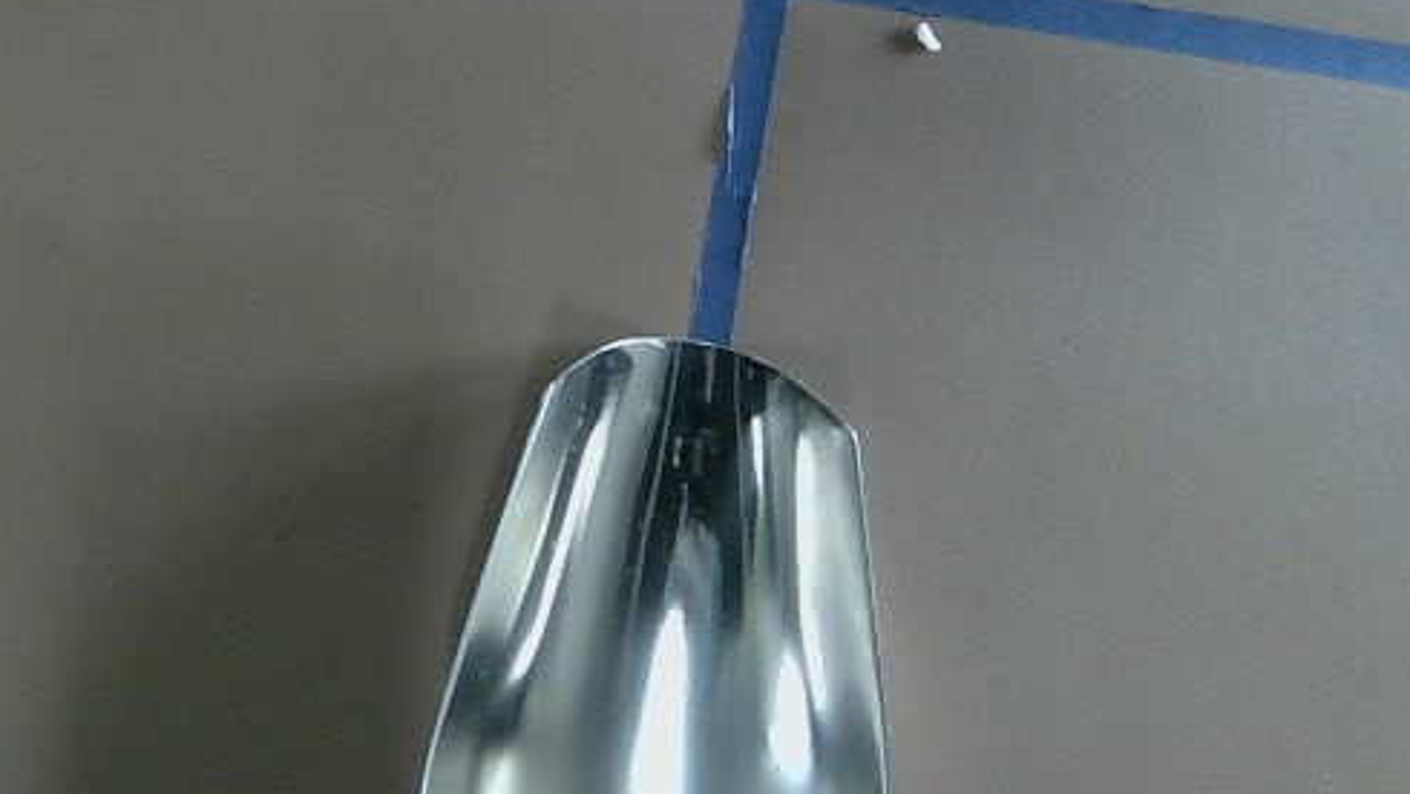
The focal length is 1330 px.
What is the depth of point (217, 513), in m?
0.316
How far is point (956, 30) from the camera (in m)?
0.310
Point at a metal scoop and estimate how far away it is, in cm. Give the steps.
Pixel: (654, 703)
Endpoints: (461, 635), (876, 635)
Span in the image = 876 − 461 = 415 px
Physical span ≈ 9.2 cm
Depth = focal length × physical span / span in the image = 1330 × 9.2 / 415 = 29.5 cm
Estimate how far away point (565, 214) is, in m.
0.313
